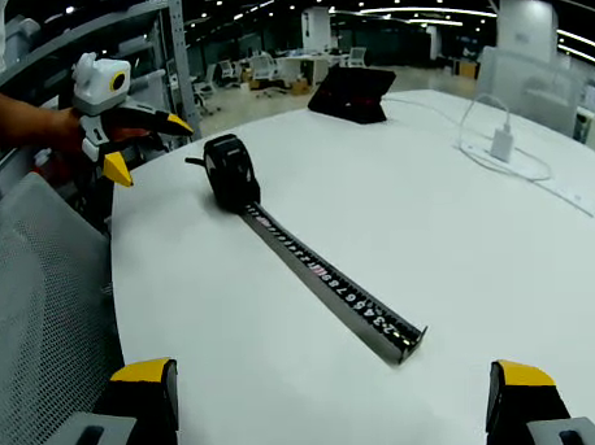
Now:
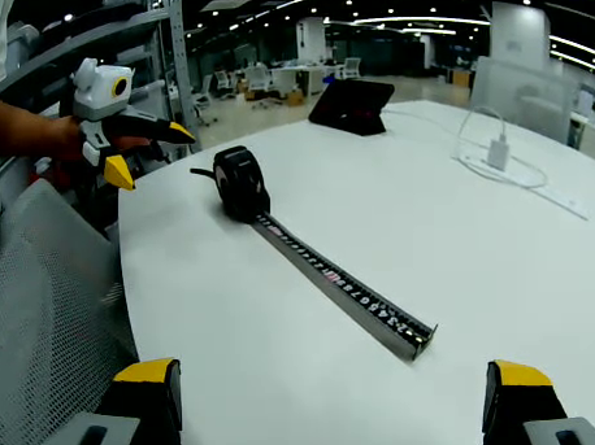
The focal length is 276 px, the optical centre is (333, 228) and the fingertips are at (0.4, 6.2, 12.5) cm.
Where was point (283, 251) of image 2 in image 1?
[270, 242]
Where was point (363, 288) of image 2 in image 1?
[349, 284]
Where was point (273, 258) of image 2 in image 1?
[261, 250]
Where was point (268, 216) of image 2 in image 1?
[257, 206]
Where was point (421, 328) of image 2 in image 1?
[409, 329]
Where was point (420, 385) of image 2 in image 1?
[411, 388]
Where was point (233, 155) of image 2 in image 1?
[222, 143]
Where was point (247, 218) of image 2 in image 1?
[236, 208]
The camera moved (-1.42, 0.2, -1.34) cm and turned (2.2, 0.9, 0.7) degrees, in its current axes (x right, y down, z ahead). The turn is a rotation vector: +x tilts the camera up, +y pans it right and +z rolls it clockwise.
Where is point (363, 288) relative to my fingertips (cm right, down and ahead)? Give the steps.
Same point in image 1: (349, 284)
Lens distortion: small
With the camera's turn undone = (349, 284) rotated by (-2.2, -0.9, -0.7) degrees = (346, 295)
Shift in x = 346 - 363 = -17 px
Pixels from centre = 346 - 333 = 13 px
Depth = (focal length * move right - pixels from centre * move ahead) / shift = (276 * (-1.42) - 13 * (-1.34)) / (-17) = (-391.92 - (-17.42)) / (-17) = -374.5 / (-17) = 22.0 cm
Right of the camera = (x - centre x) * depth / focal length = (363 - 333) * 22.0 / 276 = 2.4 cm
Down from the camera = (y - centre y) * depth / focal length = (288 - 228) * 22.0 / 276 = 4.8 cm
Offset = (right, down, depth) - fingertips = (2.4, 4.8, 22.0) - (0.4, 6.2, 12.5) = (2.0, -1.4, 9.5) cm
Between the fingers? no
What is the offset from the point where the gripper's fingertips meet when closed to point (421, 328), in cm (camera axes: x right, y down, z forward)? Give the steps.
Same point in image 1: (409, 329)
Lens distortion: too large to triangulate
Estimated depth: about 18.6 cm
Right of the camera: about 6.5 cm
Down from the camera: about 7.3 cm
Offset = (right, down, depth) - fingertips = (6.5, 7.3, 18.6) - (0.4, 6.2, 12.5) = (6.1, 1.1, 6.1) cm
Between the fingers? no
